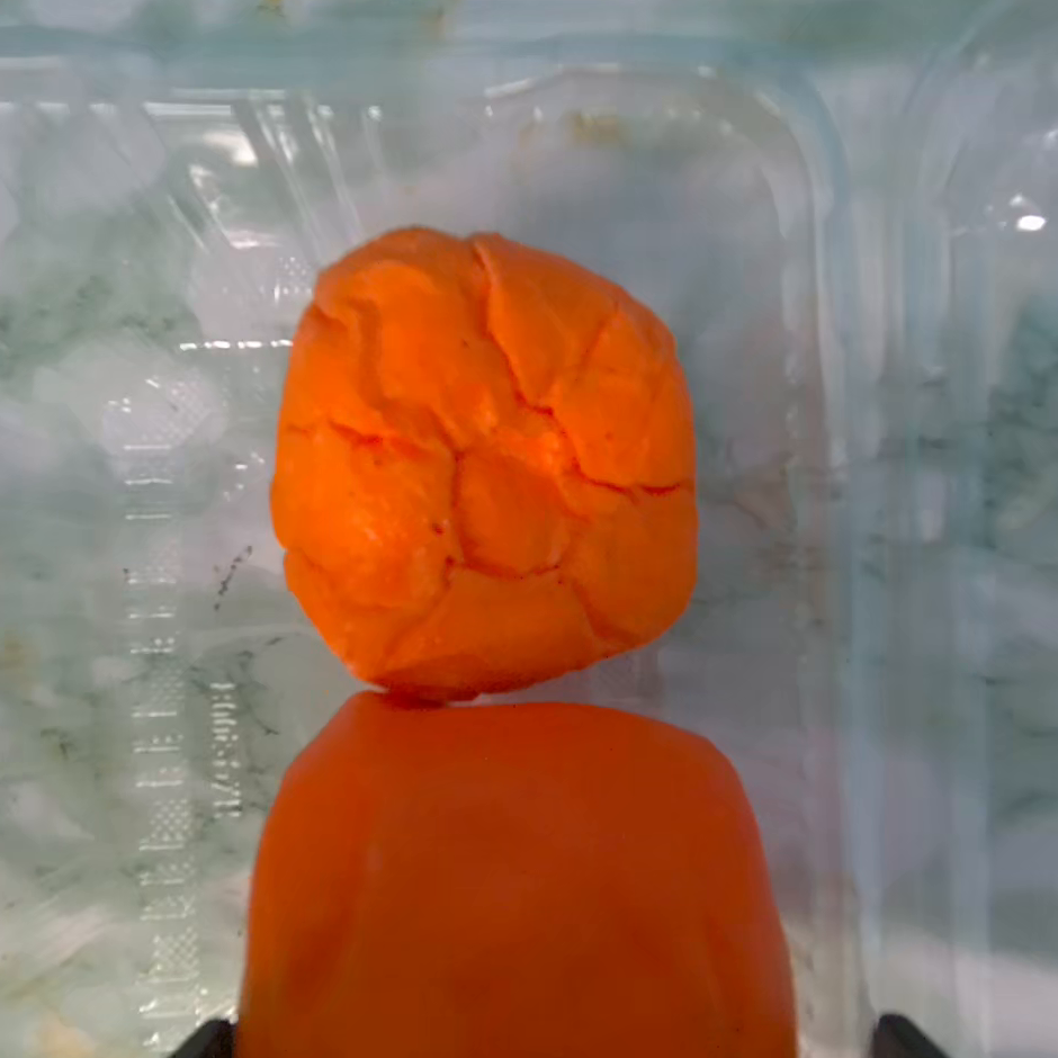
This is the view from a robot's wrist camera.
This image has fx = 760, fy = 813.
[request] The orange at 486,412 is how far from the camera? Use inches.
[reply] The camera is 3.8 in from the orange at 486,412.
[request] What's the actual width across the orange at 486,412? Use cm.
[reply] My estimate is 5.6 cm.
